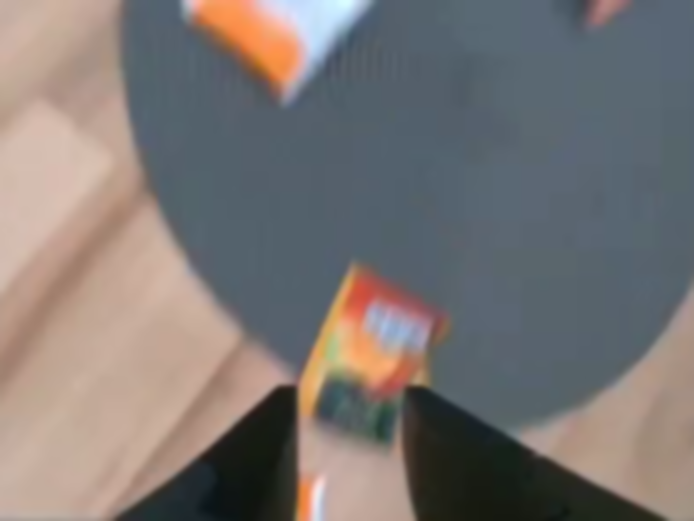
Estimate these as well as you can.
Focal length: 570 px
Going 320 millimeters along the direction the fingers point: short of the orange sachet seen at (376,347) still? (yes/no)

No.

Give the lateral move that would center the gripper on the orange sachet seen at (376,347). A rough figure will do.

Right 26 millimeters.

